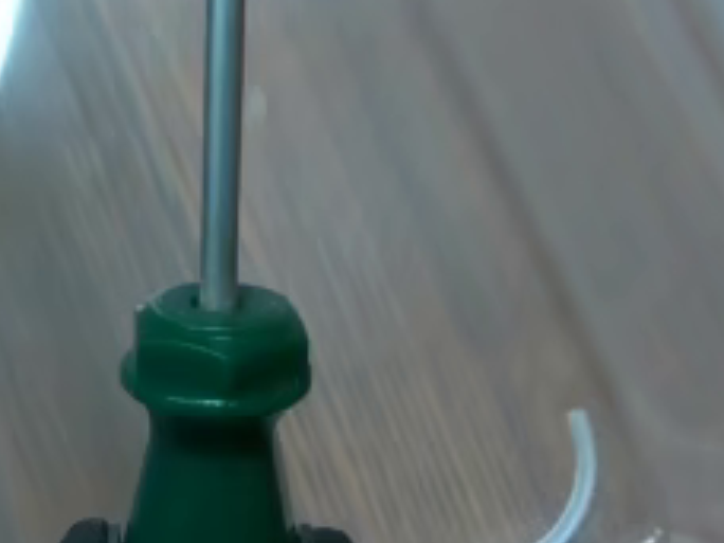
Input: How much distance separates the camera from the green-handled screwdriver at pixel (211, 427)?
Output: 0.08 m
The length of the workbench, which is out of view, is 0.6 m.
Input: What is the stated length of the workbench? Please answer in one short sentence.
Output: The stated length of the workbench is 0.6 m.
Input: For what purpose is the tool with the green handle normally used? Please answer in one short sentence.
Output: It is normally used for turning screws.
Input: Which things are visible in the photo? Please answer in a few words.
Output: A screwdriver and a curved whitish object.
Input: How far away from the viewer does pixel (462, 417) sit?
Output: 0.26 m
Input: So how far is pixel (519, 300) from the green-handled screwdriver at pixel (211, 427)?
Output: 0.18 m
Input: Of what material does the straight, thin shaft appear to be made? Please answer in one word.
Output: Metal
